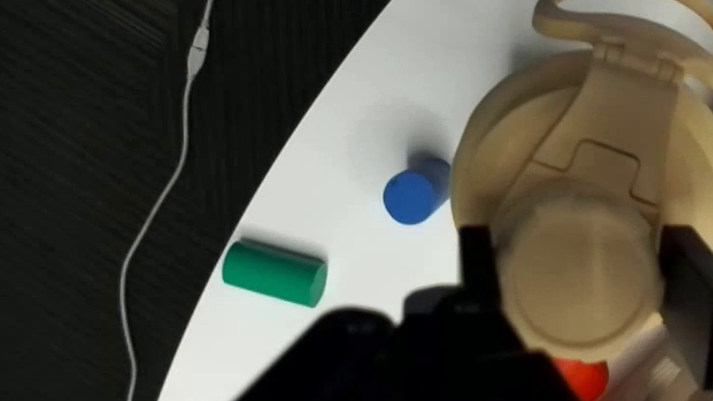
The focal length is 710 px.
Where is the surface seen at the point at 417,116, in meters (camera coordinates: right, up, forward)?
(0.037, 0.051, 0.428)

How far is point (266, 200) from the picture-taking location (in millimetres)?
471

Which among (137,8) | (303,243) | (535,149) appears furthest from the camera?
(137,8)

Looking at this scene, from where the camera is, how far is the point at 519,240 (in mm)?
161

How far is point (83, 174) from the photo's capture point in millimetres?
1445

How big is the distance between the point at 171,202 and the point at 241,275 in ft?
3.227

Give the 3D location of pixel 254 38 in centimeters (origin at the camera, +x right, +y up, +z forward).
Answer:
(-17.8, 28.9, 128.7)

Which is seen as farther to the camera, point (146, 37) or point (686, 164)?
point (146, 37)

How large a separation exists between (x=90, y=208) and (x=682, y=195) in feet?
4.650

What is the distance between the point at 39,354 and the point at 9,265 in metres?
0.194

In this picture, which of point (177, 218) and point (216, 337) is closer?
point (216, 337)

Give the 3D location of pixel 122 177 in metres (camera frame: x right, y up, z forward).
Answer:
(-0.442, 0.045, 1.421)

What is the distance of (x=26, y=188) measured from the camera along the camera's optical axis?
149.2 centimetres

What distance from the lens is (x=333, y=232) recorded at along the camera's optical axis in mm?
460

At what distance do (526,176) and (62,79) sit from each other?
4.575ft

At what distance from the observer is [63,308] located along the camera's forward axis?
5.001 feet

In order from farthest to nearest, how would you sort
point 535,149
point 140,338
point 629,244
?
point 140,338
point 535,149
point 629,244

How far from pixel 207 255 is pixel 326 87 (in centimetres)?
100.9

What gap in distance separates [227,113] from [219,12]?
0.590ft

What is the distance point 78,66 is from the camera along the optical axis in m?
1.401

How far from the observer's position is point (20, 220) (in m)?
1.512

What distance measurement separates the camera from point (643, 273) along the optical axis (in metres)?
0.156

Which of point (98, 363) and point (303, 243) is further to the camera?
point (98, 363)
